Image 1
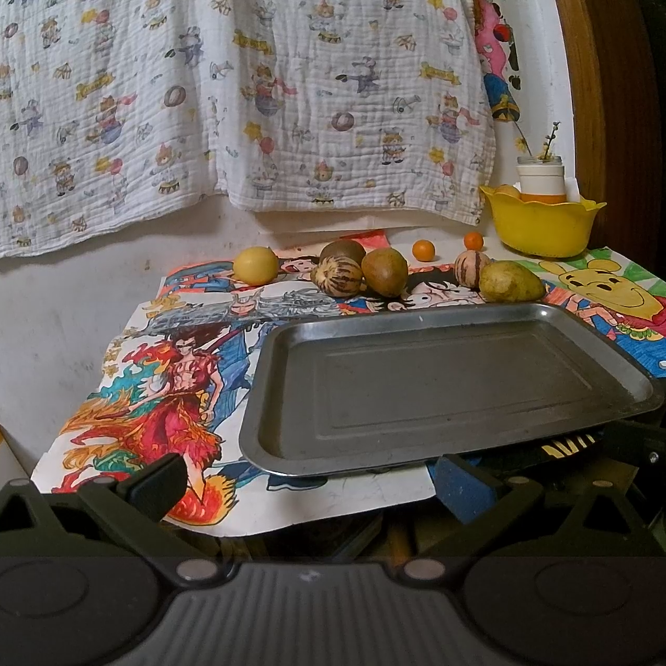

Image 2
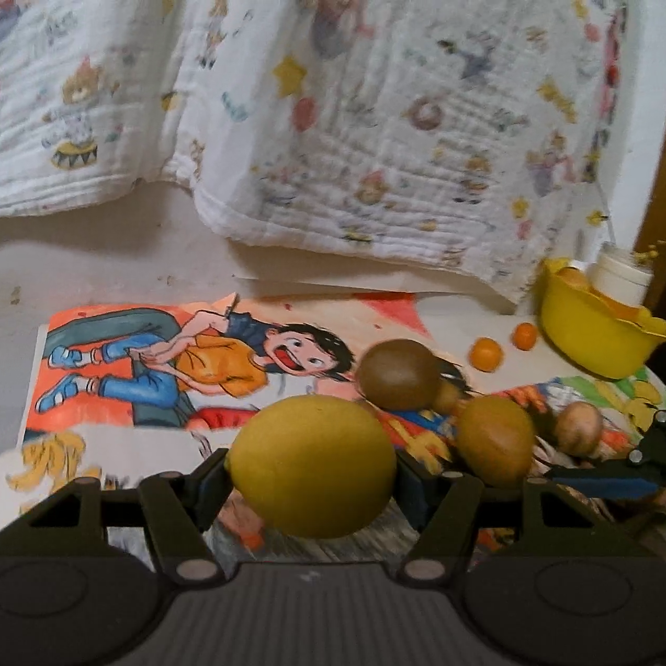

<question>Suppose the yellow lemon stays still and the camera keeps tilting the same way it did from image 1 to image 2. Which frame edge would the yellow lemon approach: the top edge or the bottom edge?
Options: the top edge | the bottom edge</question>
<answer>the bottom edge</answer>
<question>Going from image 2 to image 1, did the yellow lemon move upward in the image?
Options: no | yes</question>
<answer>yes</answer>
